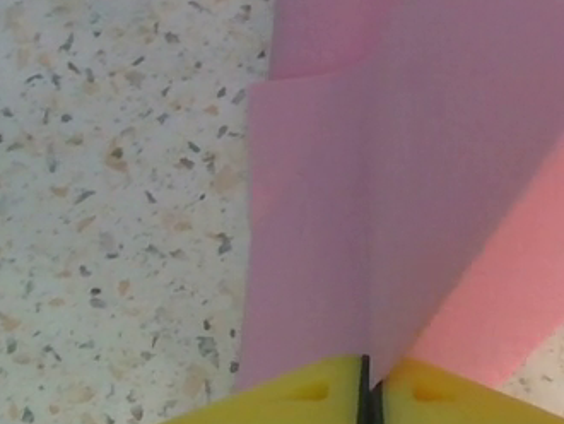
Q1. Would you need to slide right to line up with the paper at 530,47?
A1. Yes.

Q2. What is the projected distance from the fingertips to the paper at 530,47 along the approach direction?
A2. Approx. 2.1 in.

